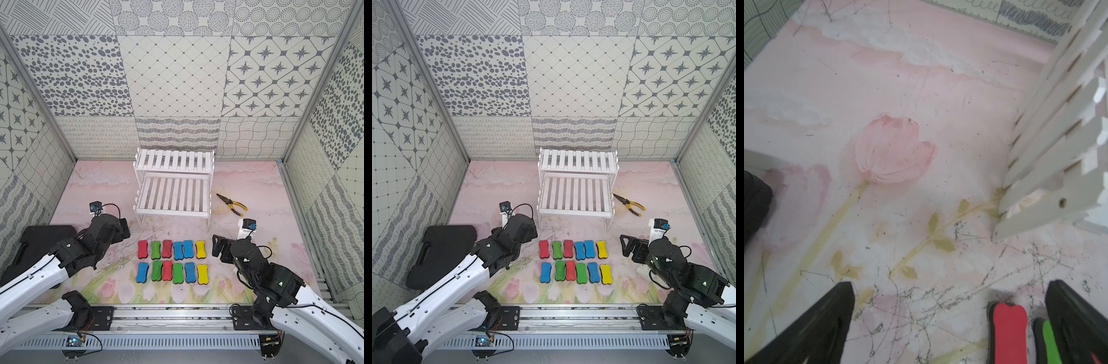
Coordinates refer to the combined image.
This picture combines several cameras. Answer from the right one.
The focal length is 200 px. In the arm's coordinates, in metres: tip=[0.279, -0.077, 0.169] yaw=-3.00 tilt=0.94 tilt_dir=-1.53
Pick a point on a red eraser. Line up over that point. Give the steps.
Red eraser: at (1008, 331)
Spot straight below the gripper: (931, 289)
Error right in the picture ≈ 0.079 m
Error up in the picture ≈ -0.035 m
Picture right, in the arm's axes = (cos(yaw), sin(yaw)) = (cos(-3.00), sin(-3.00)) = (-0.990, -0.141)
Picture up, in the arm's axes = (-sin(yaw), cos(yaw)) = (0.141, -0.990)
Move = error right × picture right + error up × picture up = 0.079 × (-0.990, -0.141) + (-0.035) × (0.141, -0.990) = (-0.083, 0.024) m
Target = tip + move = (0.279, -0.077) + (-0.083, 0.024) = (0.196, -0.053) m
Length of the move = √((-0.083)² + 0.024²) = 0.086 m
Lined up before moving (within 0.02 m)? 0.086 ≥ 0.02, so no
